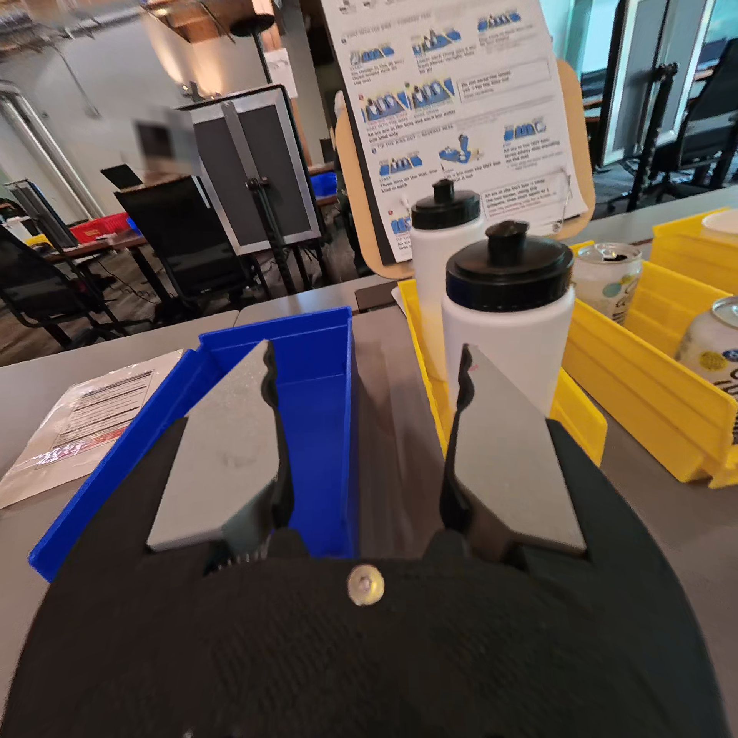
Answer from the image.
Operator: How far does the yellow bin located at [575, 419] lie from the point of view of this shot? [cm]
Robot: Looks like 22.5 cm.
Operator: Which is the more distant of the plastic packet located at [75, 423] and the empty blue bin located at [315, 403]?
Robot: The plastic packet lies farther out.
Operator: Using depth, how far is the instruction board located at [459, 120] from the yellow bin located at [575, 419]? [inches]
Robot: The distance is about 16.5 in.
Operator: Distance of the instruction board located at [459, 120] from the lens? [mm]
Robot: It's 418 mm away.
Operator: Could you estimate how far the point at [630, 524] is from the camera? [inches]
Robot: Its depth is about 2.5 in.
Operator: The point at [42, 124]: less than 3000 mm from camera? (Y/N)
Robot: N
